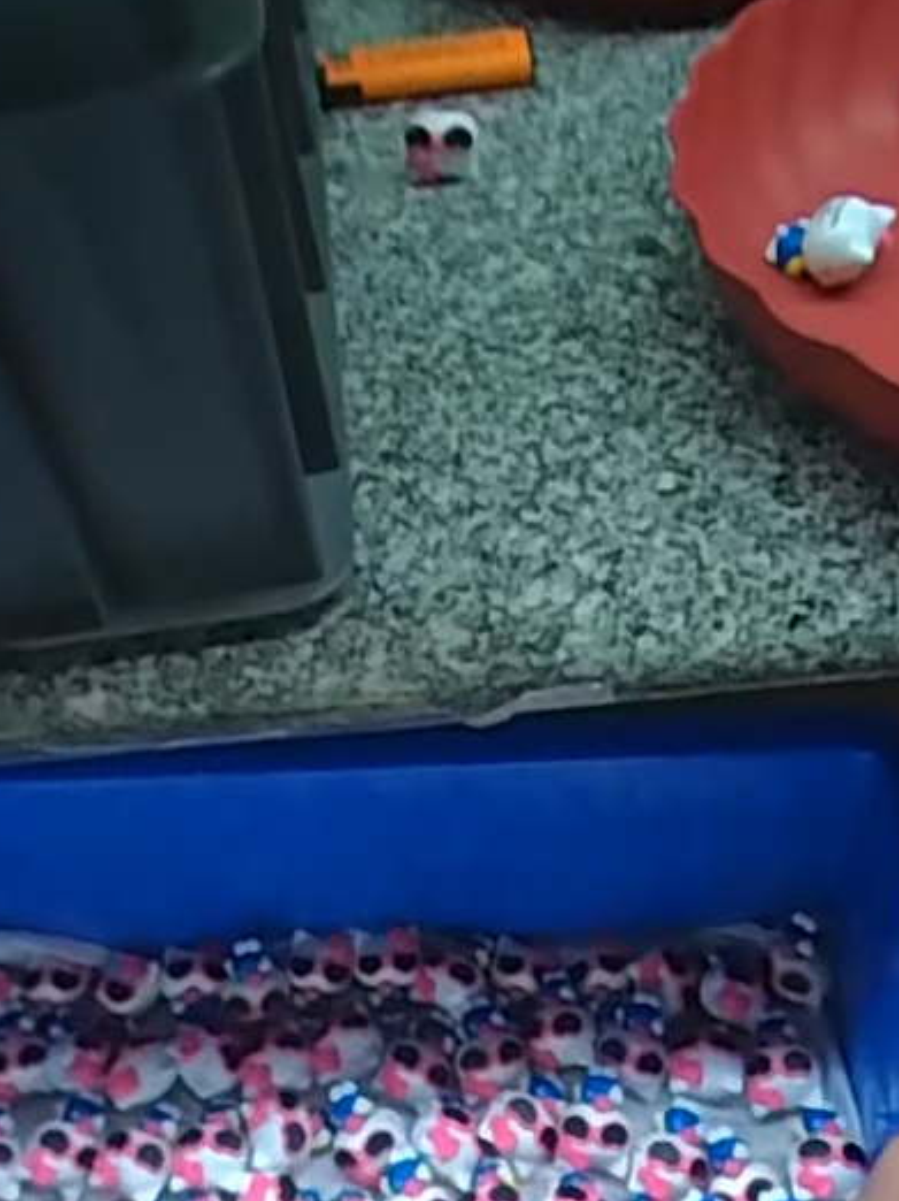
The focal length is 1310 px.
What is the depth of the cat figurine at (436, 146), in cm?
44.6
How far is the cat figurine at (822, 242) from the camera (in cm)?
37.4
